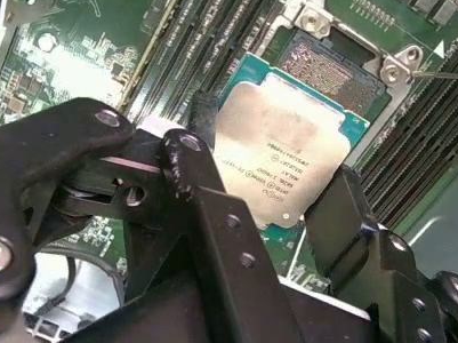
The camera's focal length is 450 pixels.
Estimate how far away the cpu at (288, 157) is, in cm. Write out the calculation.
Real size ~ 4.2 cm
Edge pixels: (219, 114), (327, 182)
Size in pixels = sqrt((327 - 219)**2 + (182 - 114)**2) = 128 px
Distance = focal length * real size / size in pixels = 450 * 4.2 / 128 = 14.8 cm
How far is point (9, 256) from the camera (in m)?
0.061
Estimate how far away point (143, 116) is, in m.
0.224
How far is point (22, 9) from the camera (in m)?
0.152
